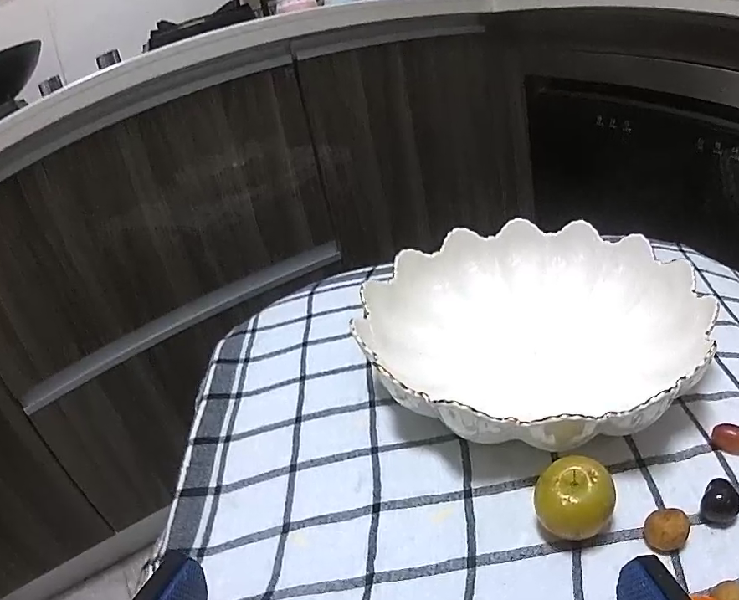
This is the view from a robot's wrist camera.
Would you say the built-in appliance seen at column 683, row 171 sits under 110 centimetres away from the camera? yes
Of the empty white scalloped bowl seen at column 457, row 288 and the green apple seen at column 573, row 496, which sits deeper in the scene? the empty white scalloped bowl
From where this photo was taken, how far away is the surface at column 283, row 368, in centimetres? roughly 46.7 centimetres
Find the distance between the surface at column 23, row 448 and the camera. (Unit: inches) roughly 27.0 inches
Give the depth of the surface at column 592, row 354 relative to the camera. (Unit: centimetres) roughly 39.6 centimetres
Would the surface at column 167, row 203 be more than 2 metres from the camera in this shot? no
